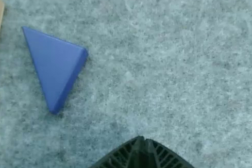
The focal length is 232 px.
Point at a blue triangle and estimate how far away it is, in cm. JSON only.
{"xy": [53, 66], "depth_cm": 14.8}
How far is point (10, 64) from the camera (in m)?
0.160
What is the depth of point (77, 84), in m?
0.154
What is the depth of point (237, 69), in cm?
15.3
